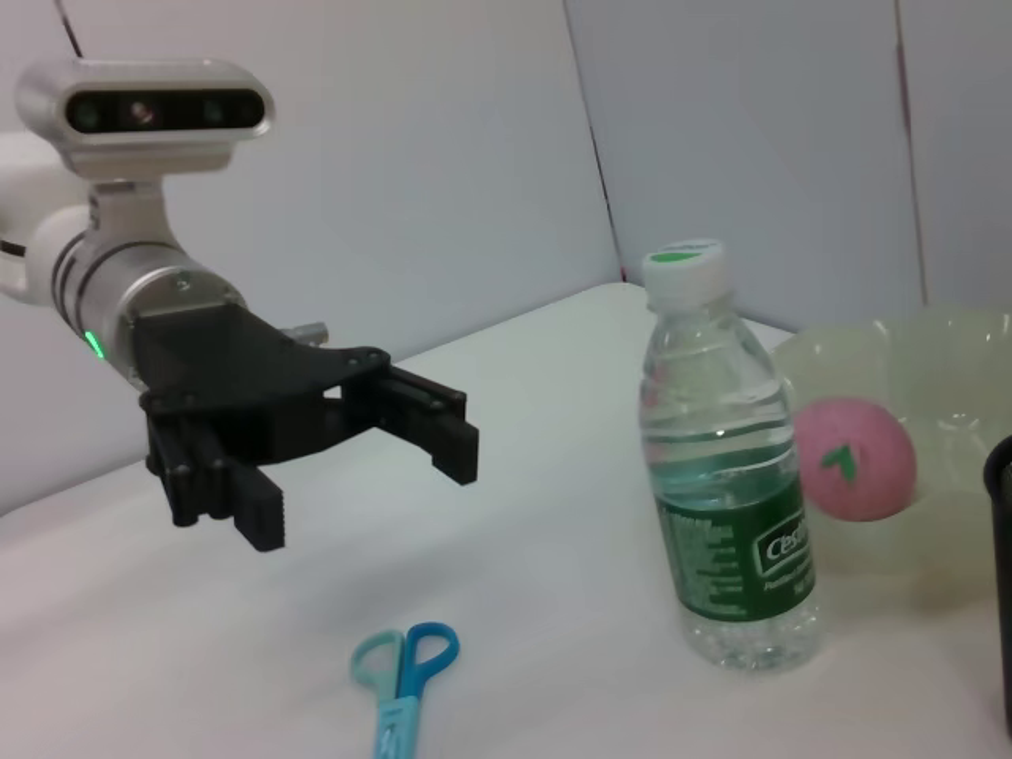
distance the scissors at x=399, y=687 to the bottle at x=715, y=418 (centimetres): 20.0
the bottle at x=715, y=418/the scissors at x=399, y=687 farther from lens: scissors
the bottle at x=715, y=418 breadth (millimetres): 56
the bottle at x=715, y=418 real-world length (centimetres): 17.9
